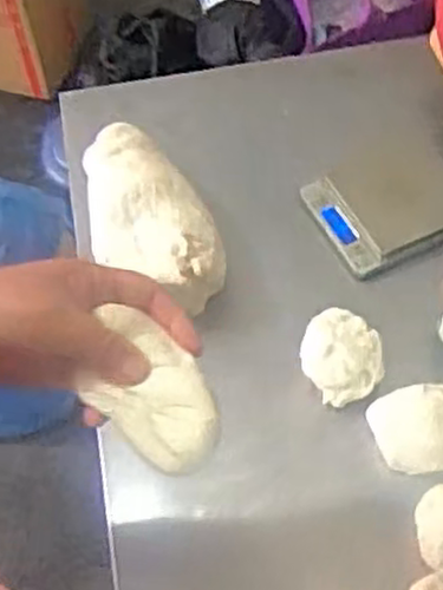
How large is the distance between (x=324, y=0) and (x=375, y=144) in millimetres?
358

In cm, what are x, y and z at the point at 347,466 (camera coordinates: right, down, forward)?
(9.5, 12.8, 61.9)

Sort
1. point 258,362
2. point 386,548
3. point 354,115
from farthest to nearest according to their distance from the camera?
point 354,115, point 258,362, point 386,548

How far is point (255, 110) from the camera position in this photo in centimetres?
85.3

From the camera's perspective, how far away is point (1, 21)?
1927 mm

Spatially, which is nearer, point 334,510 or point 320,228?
point 334,510

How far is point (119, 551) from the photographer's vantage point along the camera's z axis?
58.6 centimetres

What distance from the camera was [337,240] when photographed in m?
0.734

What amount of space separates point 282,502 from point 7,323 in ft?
0.837

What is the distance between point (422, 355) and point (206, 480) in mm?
211

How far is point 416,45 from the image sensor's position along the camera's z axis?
84.5 cm

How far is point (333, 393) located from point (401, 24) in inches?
17.32

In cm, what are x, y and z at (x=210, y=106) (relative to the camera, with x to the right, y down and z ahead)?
(-0.8, -17.6, 86.3)

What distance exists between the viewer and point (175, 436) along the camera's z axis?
1.432ft

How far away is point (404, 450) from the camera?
23.49 inches

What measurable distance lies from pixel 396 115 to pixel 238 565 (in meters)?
0.458

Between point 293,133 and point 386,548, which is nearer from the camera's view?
point 386,548

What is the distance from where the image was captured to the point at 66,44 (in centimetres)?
194.6

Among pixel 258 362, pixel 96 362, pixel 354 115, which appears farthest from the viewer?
pixel 354 115

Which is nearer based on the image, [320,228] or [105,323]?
[105,323]

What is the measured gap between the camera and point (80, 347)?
44.8 centimetres

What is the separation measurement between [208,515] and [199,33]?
0.629m

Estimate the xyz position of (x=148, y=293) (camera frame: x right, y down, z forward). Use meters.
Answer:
(-0.039, 0.001, 0.472)
